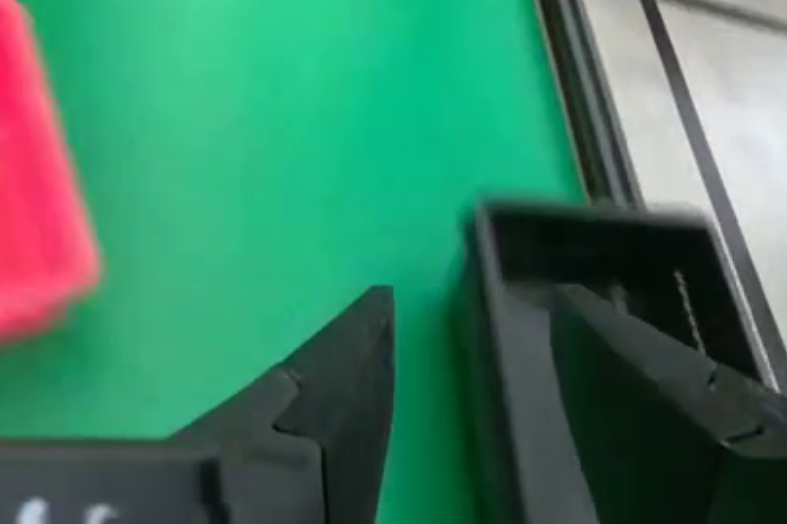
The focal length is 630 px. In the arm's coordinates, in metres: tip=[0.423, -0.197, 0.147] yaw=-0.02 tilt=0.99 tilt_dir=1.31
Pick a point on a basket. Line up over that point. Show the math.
Basket: at (624, 269)
Spot straight below the gripper: (295, 468)
Gap right in the picture ≈ 0.134 m
Gap up in the picture ≈ 0.089 m
Picture right, in the arm's axes = (cos(yaw), sin(yaw)) = (cos(-0.02), sin(-0.02)) = (1.000, -0.020)
Picture up, in the arm's axes = (-sin(yaw), cos(yaw)) = (0.020, 1.000)
Move = gap right × picture right + gap up × picture up = 0.134 × (1.000, -0.020) + 0.089 × (0.020, 1.000) = (0.136, 0.086) m
New position = tip + move = (0.423, -0.197) + (0.136, 0.086) = (0.559, -0.111) m
Length of the move = √(0.136² + 0.086²) = 0.161 m
Lined up before moving (within 0.02 m)? 0.161 ≥ 0.02, so no
